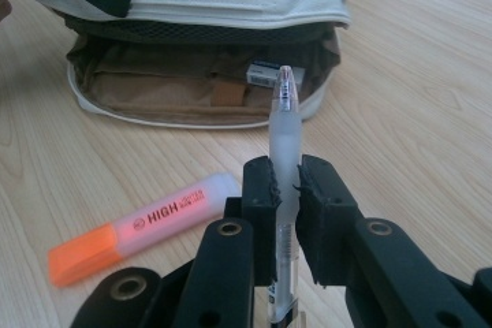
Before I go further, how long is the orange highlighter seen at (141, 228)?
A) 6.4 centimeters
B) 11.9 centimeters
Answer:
B) 11.9 centimeters
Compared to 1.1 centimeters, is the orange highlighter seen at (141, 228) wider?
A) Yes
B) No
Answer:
A) Yes
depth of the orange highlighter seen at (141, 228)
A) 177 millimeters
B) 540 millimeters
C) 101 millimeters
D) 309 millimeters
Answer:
A) 177 millimeters
